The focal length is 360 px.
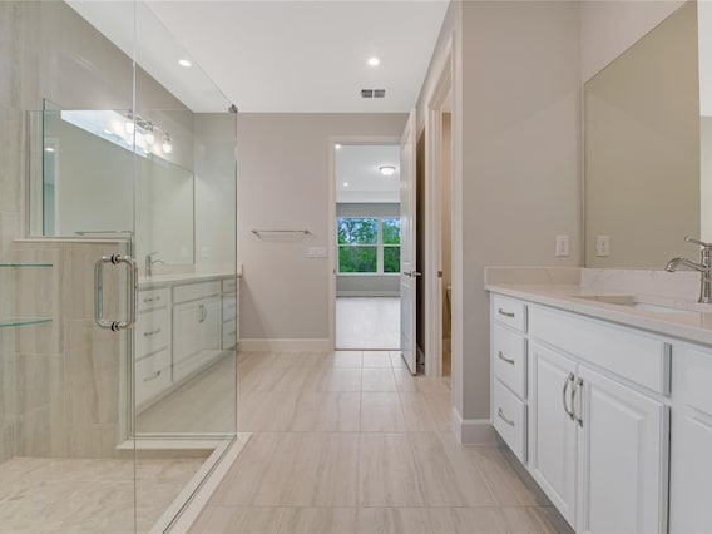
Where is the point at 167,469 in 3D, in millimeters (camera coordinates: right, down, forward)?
(-839, 902, 1634)

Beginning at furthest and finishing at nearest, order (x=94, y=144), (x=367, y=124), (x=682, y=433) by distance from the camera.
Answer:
(x=367, y=124) → (x=94, y=144) → (x=682, y=433)

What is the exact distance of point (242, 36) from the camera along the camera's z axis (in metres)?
2.66

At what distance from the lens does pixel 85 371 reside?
168 cm

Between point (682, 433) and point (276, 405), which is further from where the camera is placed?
point (276, 405)

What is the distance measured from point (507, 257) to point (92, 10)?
262cm

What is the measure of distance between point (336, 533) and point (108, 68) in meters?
2.49

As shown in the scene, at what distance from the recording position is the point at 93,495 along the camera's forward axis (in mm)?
1450

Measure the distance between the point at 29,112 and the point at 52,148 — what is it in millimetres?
167

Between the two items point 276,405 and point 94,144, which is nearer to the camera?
point 94,144

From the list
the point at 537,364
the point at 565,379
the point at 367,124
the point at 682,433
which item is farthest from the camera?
the point at 367,124

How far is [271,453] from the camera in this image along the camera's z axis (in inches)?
74.5

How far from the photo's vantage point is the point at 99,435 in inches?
64.4

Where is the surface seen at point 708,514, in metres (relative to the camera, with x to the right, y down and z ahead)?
(0.69, 0.48, 0.69)

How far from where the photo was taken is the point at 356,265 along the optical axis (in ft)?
34.8

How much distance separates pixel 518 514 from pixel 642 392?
85cm

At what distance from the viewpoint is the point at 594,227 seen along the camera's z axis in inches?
74.9

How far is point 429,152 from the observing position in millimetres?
3005

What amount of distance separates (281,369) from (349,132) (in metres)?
2.58

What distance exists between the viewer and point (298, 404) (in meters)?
2.54

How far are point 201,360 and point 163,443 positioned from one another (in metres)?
0.49

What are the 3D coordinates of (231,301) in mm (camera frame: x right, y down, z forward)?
(-881, 245, 2588)
